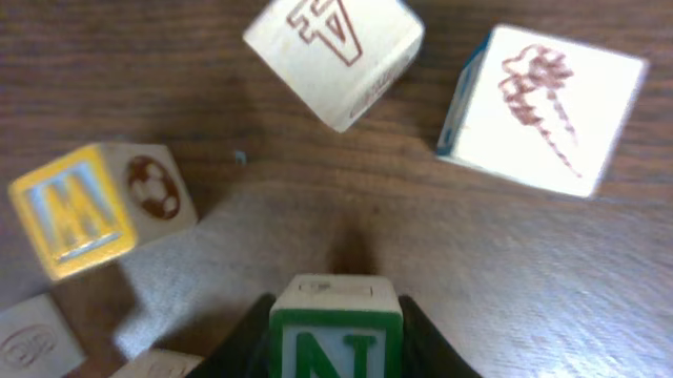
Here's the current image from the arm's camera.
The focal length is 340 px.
From the lens, the green-lettered block at <334, 318> is about 7.2 cm away.
In the wrist camera image, pointing straight at the yellow-faced block at <101, 201> requires the gripper to move up.
For the fingers to line up with the yellow-faced block at <101, 201>, the hand should shift 6.1 cm to the left.
The approach depth from the fingertips to the yellow-faced block at <101, 201> is about 0.8 cm.
